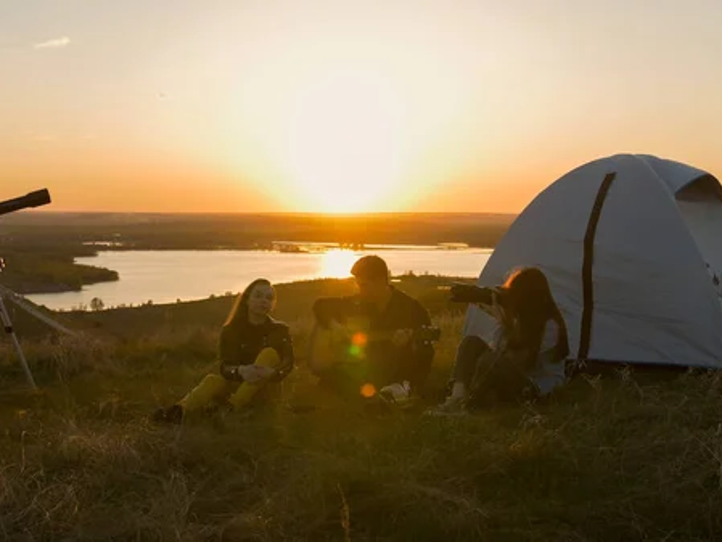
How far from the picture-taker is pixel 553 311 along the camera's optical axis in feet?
22.8

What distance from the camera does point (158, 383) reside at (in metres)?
8.62

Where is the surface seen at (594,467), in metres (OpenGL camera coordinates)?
(1.48, -1.25, -4.96)

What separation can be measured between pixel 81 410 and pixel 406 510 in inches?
155

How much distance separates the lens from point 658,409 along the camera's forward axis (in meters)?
6.17

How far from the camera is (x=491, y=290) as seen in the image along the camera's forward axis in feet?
22.7

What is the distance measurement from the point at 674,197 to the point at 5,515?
290 inches

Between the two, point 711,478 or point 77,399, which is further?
point 77,399

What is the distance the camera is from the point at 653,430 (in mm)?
5632

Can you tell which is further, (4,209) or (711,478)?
(4,209)

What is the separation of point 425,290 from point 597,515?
1644 cm

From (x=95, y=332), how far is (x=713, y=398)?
38.1 feet

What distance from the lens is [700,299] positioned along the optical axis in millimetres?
7878

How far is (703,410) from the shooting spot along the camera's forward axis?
616 cm

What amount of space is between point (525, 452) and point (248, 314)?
3141 mm

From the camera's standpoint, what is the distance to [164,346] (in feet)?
35.4

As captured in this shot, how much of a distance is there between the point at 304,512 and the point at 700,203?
677 cm

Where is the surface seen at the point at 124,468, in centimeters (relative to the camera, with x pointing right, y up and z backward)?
(-151, -126, -492)

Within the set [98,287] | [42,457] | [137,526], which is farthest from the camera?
[98,287]

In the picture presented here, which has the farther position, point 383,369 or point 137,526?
point 383,369

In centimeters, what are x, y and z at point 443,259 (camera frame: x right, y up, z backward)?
(595, 81, -5640)

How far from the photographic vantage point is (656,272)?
26.5 ft

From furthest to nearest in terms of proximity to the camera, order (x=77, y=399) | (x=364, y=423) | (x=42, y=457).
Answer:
(x=77, y=399) > (x=364, y=423) > (x=42, y=457)
